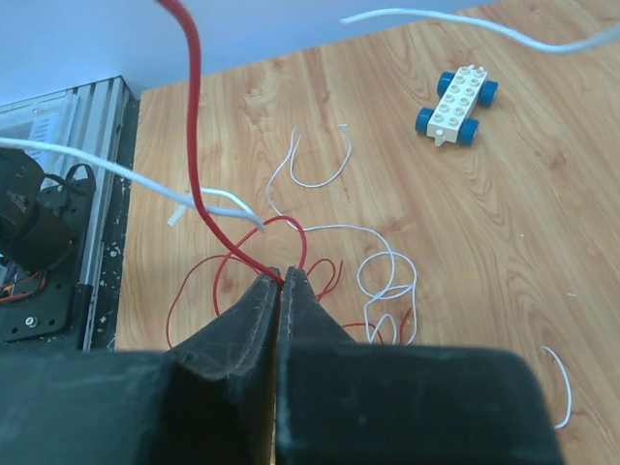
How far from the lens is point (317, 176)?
0.462 m

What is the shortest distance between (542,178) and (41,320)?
0.519m

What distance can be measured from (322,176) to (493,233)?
0.183m

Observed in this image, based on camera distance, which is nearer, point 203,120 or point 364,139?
point 364,139

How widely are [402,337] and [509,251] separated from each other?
0.127m

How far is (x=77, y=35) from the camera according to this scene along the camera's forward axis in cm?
56.5

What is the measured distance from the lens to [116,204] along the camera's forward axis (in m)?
0.504

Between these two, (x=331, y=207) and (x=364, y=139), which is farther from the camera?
(x=364, y=139)

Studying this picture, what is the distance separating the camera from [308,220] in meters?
0.433

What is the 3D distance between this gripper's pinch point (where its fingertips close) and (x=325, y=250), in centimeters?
26.3

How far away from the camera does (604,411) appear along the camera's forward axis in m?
0.304

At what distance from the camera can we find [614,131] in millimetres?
431

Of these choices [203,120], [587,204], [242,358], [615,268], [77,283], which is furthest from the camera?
[203,120]

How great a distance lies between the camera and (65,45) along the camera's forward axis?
0.574 m

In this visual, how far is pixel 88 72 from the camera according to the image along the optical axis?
61.3 centimetres

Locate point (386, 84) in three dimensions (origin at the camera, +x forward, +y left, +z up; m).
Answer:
(0.524, -0.095, 0.186)

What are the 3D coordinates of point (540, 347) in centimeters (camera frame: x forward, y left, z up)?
(33.3, -18.1, -9.1)

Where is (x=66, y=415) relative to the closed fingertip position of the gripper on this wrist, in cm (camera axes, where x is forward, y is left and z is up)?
(-11.9, 0.7, 0.3)

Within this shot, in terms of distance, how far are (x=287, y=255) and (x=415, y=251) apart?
12.3cm

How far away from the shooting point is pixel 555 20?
0.536m

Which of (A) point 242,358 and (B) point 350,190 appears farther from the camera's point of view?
(B) point 350,190

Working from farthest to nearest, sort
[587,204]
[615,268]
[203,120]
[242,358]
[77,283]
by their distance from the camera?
[203,120], [77,283], [587,204], [615,268], [242,358]

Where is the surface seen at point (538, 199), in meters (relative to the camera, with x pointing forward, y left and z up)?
(0.404, -0.218, 0.032)

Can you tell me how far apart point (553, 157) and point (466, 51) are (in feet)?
0.633

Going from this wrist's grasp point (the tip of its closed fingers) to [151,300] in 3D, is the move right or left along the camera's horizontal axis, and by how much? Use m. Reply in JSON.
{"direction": "left", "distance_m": 0.147}

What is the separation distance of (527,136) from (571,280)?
168 millimetres

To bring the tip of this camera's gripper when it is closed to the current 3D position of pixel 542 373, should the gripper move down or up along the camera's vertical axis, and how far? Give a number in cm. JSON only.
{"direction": "down", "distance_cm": 9.1}
